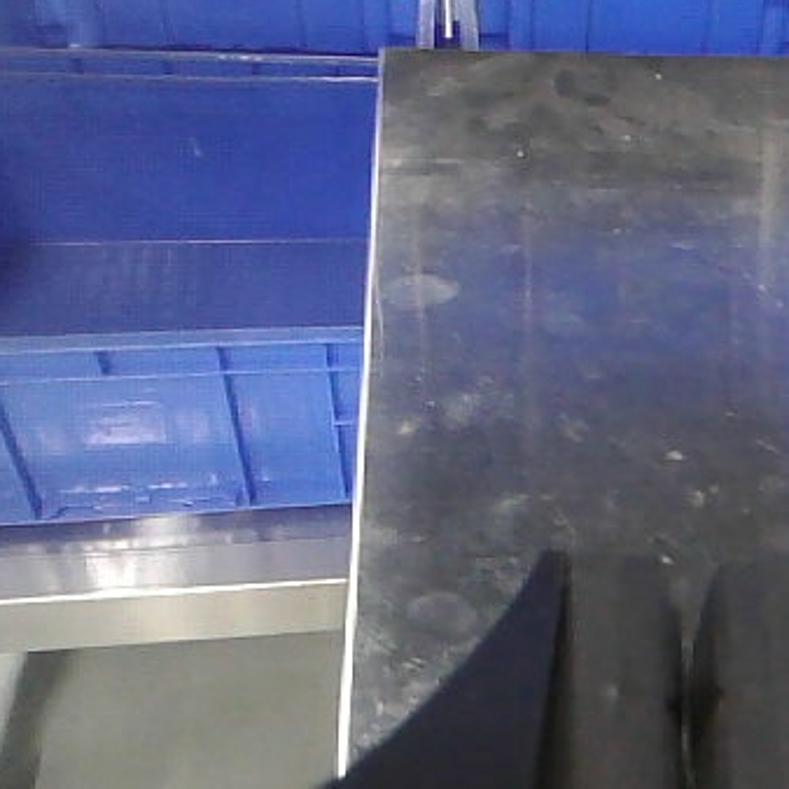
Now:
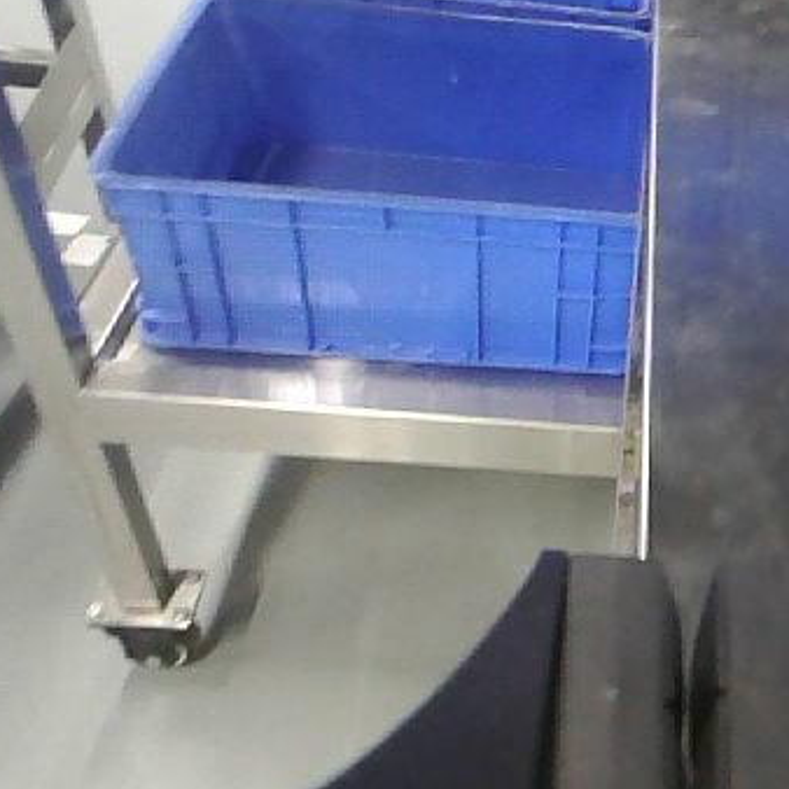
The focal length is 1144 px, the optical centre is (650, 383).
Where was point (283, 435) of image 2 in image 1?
[13, 627]
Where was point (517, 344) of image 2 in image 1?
[295, 480]
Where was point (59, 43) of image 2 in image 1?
out of view
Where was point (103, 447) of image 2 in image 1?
out of view
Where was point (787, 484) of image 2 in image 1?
out of view
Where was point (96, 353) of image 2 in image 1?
out of view
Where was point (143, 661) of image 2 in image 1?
out of view
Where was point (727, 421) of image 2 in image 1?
out of view
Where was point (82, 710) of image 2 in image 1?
out of view
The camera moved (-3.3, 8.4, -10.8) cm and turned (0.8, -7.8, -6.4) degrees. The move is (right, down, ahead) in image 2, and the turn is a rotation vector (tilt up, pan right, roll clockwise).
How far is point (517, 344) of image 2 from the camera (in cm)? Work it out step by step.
Same point in image 1: (295, 480)
Lens distortion: small
Without the rotation = (295, 480) rotated by (-0.8, 7.8, 6.4) degrees = (450, 462)
Parallax in y = 462 − 344 = 118 px
Pixels from centre = 462 − 383 = 79 px
Depth = (focal length × move down − pixels from centre × move ahead) ÷ parallax = (1144 × 8.4 − 79 × (-10.8)) ÷ 118 = (9609.6 − (-853.2)) ÷ 118 = 10462.8 ÷ 118 = 88.7 cm
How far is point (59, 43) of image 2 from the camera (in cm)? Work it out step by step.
Same point in image 1: out of view, so can't triangulate
Depth ≈ 148.2 cm
